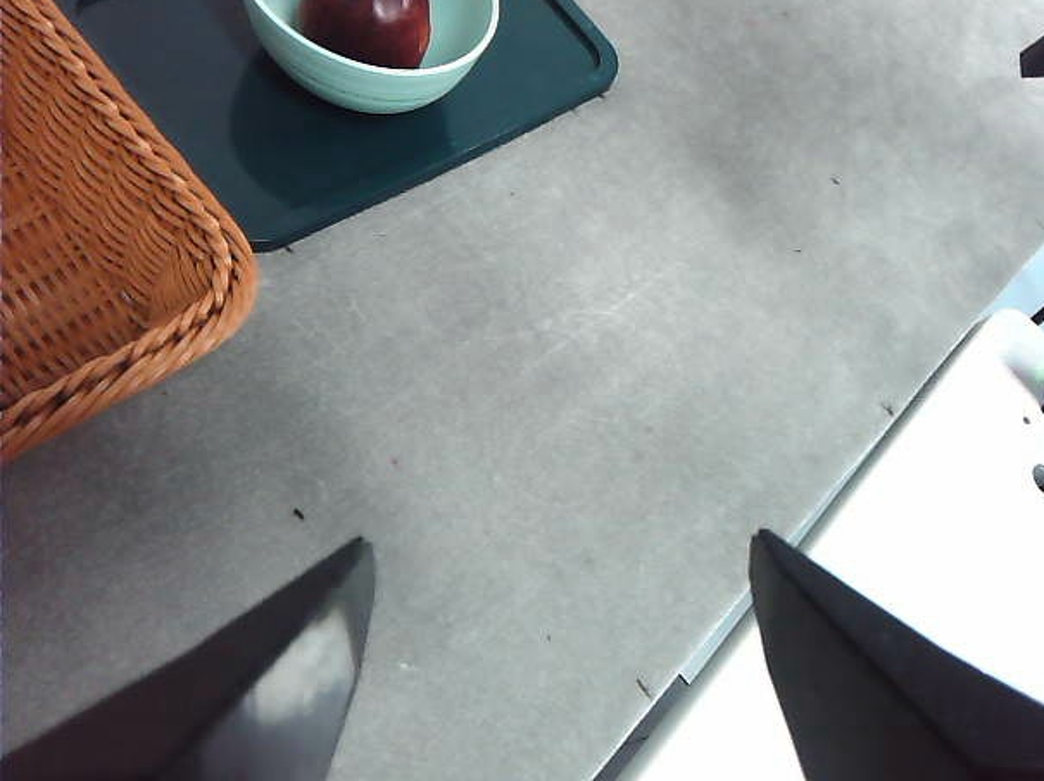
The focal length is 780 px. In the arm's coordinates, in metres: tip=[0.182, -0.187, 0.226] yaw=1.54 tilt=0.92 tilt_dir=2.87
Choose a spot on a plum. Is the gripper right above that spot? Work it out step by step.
Plum: pixel (364, 7)
Going straight down, the gripper lands at: (399, 714)
Offset right in the image ≈ -0.055 m
Offset up in the image ≈ 0.282 m
Image right, in the arm's axes = (cos(yaw), sin(yaw)) = (cos(1.54), sin(1.54)) = (0.031, 1.000)
Image up, in the arm's axes = (-sin(yaw), cos(yaw)) = (-1.000, 0.031)
Move = offset right × image right + offset up × image up = -0.055 × (0.031, 1.000) + 0.282 × (-1.000, 0.031) = (-0.284, -0.046) m
Goal = tip + move = (0.182, -0.187) + (-0.284, -0.046) = (-0.102, -0.233) m
Distance to move = √((-0.284)² + (-0.046)²) = 0.288 m
Lined up (within 0.02 m)? 0.288 ≥ 0.02, so no
